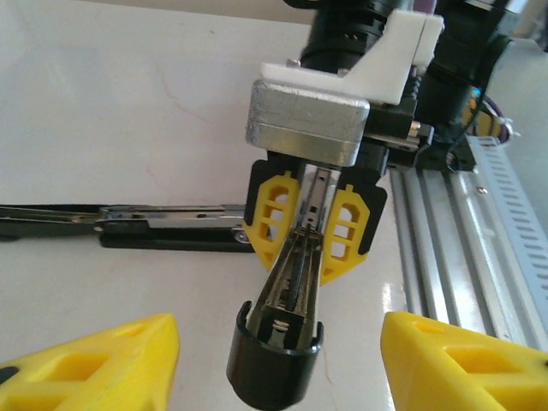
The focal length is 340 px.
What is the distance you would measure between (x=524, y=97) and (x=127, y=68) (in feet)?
1.939

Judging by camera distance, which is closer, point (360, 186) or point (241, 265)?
point (360, 186)

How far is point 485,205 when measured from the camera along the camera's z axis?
35.5 centimetres

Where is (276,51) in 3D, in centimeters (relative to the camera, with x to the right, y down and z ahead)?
(0.3, -24.8, 54.2)

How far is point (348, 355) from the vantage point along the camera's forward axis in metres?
0.252

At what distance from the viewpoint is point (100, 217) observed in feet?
0.946

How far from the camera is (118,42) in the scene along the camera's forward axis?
53.6 centimetres

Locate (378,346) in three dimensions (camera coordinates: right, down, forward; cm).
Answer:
(8.0, 10.9, 25.8)

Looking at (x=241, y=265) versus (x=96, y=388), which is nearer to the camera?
(x=96, y=388)

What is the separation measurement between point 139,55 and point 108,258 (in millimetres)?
360

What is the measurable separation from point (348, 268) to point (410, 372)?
0.112 m

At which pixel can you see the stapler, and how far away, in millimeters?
(295, 287), 128 millimeters

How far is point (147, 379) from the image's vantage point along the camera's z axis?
0.074 meters

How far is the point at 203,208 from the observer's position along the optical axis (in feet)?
0.976

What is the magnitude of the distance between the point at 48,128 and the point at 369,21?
1.270ft

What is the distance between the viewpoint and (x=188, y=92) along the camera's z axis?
18.06 inches

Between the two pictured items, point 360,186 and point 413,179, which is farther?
point 413,179

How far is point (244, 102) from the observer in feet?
1.475
